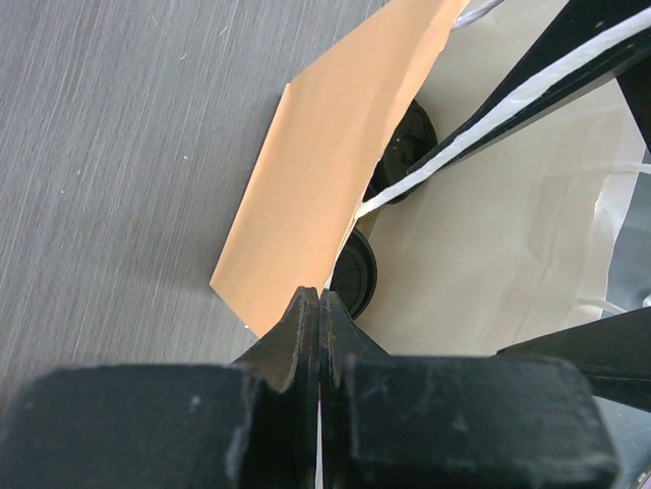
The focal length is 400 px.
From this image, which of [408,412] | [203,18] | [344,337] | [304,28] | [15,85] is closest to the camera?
[408,412]

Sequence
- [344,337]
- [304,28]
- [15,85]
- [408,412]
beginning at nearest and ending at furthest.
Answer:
[408,412], [344,337], [15,85], [304,28]

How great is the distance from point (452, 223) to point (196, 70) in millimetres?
279

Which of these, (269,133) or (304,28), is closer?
(269,133)

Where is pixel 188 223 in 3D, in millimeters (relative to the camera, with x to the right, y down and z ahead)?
(-131, -22, 379)

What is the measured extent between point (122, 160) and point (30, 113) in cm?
7.9

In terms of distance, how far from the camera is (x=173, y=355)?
0.374 meters

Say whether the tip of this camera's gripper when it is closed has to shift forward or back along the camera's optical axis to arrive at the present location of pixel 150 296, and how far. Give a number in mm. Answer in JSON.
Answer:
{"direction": "forward", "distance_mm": 218}

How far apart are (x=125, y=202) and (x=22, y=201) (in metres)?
0.079

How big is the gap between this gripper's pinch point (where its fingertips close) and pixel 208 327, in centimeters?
26.7

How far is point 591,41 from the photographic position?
9.3cm

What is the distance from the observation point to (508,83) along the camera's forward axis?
0.112 m

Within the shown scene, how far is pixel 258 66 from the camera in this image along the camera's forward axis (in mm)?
403

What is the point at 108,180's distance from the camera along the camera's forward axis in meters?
0.356

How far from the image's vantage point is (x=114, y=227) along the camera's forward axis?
1.172 ft

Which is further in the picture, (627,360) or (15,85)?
(15,85)

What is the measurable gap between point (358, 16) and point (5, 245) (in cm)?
41.1

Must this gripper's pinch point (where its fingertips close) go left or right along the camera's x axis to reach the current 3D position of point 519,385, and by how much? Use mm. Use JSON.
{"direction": "right", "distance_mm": 20}

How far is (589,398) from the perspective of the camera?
0.033m

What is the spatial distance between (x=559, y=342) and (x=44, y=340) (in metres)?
0.383

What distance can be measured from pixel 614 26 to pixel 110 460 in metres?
0.120

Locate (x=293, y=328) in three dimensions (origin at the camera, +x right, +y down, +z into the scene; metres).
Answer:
(-0.008, 0.021, 0.101)

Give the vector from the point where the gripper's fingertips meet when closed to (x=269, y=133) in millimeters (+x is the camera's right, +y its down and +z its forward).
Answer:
(-52, -126, 233)

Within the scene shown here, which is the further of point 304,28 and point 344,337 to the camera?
point 304,28

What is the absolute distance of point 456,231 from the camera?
29.6cm

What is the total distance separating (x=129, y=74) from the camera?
0.362m

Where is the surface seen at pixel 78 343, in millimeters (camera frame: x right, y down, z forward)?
(-217, 85, 347)
